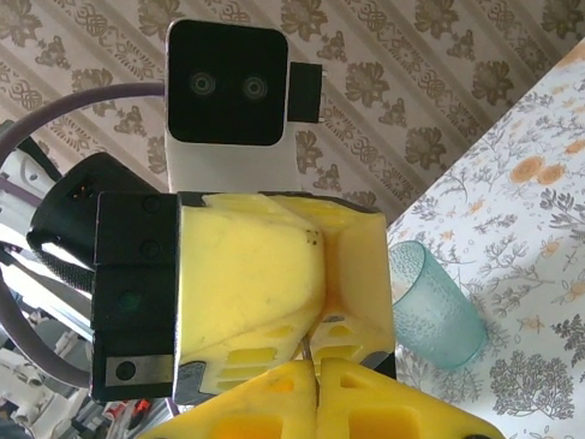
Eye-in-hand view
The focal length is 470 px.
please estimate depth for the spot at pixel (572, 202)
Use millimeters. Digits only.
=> 420
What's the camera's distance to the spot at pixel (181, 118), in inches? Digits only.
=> 6.5
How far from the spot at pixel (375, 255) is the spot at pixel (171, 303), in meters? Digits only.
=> 0.082
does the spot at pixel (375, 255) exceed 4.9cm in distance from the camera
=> yes
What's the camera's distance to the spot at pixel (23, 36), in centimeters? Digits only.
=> 64.2
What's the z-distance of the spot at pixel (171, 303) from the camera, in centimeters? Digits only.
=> 15.6
